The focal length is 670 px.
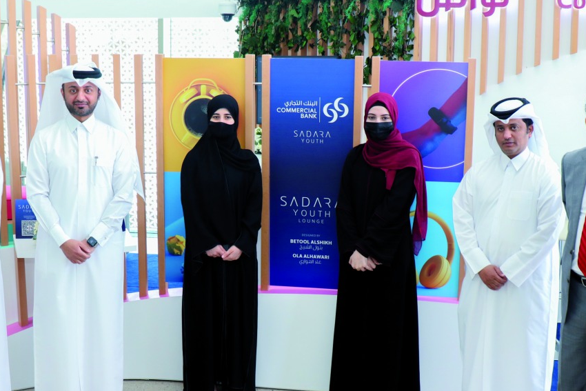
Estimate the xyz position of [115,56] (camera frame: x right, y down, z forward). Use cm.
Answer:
(-105, -82, 397)

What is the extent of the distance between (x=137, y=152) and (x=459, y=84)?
1.98m

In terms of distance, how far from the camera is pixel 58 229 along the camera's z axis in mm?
3404

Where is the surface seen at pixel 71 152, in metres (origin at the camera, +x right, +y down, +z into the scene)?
(-1.16, -0.23, 3.49)

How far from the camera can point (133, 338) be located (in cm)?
422

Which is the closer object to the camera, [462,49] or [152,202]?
[462,49]

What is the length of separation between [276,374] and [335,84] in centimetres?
181

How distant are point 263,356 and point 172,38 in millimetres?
5796

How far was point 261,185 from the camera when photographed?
12.5 feet

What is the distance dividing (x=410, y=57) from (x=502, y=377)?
4258 millimetres

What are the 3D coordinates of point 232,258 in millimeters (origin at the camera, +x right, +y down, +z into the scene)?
(-334, 350, 3708)

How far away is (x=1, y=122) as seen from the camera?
413 centimetres

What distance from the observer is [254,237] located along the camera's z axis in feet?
12.4

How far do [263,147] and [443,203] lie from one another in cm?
112

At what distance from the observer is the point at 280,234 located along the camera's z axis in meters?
4.13

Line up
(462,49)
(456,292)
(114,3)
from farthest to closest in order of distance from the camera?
(114,3) → (462,49) → (456,292)

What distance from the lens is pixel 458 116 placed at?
3952 millimetres

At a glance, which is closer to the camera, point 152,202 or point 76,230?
point 76,230

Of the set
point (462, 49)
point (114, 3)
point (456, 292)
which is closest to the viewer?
point (456, 292)

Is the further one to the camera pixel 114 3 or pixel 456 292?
pixel 114 3

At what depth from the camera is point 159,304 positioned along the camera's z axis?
4.19m

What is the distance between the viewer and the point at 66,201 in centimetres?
347

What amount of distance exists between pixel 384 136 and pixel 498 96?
3.53 m
